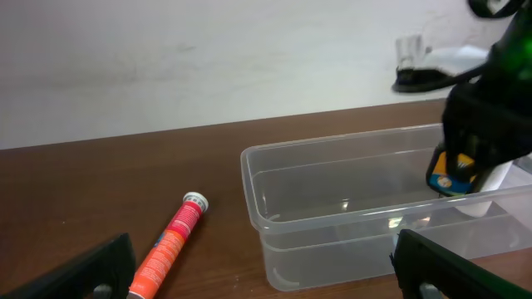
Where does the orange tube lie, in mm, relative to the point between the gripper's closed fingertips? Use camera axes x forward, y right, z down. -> [167, -111, 84]
